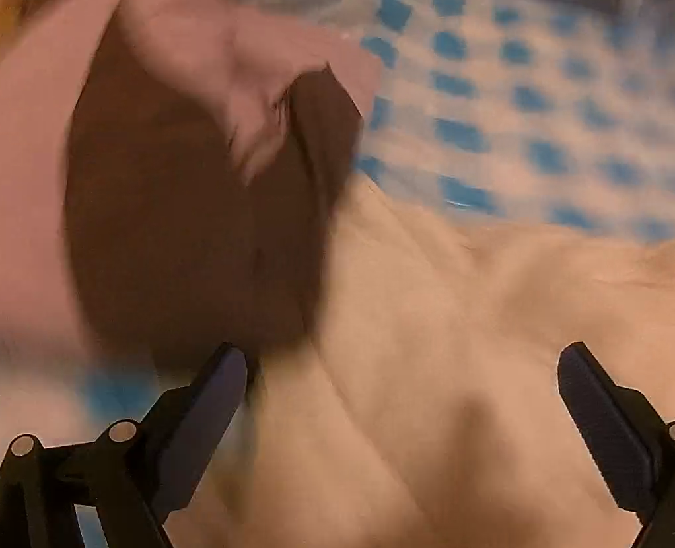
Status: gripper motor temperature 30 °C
I'm trying to tell which is farther from the camera, the cream garment located at (469, 399) or the blue-and-white checked cloth located at (535, 102). Reply in plain English. Answer: Of the cream garment located at (469, 399) and the blue-and-white checked cloth located at (535, 102), the more remote from the camera is the blue-and-white checked cloth.
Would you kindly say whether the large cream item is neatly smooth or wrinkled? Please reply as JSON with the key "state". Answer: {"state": "wrinkled"}
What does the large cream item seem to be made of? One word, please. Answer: Fabric
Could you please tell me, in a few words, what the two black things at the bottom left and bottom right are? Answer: Gripper fingers
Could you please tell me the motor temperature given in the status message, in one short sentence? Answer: The motor temperature is 30 °C.
